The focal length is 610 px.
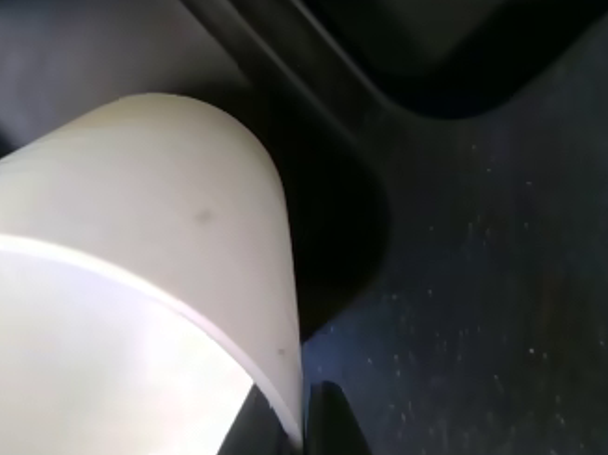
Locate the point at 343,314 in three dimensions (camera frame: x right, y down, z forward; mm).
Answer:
(11, 24, 174)

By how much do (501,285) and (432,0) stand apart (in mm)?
81

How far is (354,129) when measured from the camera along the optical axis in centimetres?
16.0

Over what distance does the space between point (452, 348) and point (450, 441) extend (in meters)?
0.031

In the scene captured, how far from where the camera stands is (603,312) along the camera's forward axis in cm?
17.9

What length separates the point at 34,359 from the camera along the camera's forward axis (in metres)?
0.112

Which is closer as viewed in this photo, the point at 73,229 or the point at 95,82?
the point at 73,229

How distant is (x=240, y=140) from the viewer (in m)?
0.143

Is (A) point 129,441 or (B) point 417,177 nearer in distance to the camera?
(A) point 129,441

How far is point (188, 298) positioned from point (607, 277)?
0.482 feet

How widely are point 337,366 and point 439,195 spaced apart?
0.057m

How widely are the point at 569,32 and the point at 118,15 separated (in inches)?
4.58

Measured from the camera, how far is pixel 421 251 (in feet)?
0.558

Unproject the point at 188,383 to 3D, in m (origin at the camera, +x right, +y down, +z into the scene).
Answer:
(-0.023, 0.031, 0.124)

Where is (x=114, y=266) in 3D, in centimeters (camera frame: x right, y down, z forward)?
(-2.0, 0.4, 6.5)

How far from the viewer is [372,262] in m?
0.170

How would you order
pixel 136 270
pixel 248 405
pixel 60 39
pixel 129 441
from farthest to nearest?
pixel 60 39 > pixel 129 441 > pixel 248 405 > pixel 136 270

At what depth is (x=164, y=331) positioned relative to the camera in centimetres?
13.0

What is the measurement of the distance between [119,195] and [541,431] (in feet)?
0.521

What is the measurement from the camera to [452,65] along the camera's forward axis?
0.157 metres

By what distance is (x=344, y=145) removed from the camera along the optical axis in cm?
16.1

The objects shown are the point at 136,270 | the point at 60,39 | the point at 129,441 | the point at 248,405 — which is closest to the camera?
the point at 136,270

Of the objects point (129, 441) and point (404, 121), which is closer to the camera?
point (129, 441)
